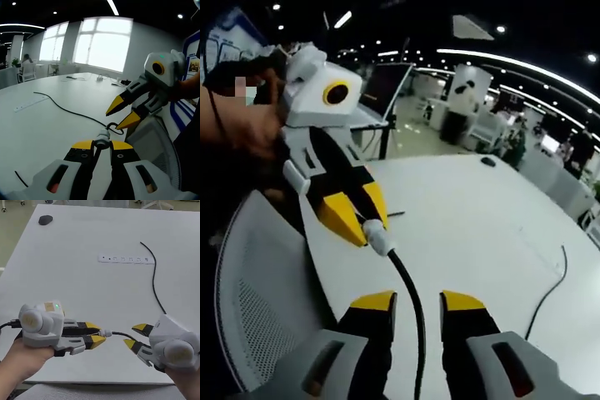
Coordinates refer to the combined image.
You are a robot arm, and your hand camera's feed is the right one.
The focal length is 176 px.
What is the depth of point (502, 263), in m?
0.401
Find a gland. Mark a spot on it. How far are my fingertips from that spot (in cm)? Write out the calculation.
Where the fingertips would meet: at (416, 287), depth ≈ 12.5 cm
Gland: at (377, 237), depth ≈ 13.8 cm
Ahead = object depth − fingertip depth = 13.8 − 12.5 = 1.3 cm
Right of the fingertips ≈ -3.1 cm
Down from the fingertips ≈ -3.7 cm
Straight-line distance = √(ahead² + right² + down²) = √(1.3² + (-3.1)² + (-3.7)²) = 5.0 cm
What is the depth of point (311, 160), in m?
0.135
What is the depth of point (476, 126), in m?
2.682
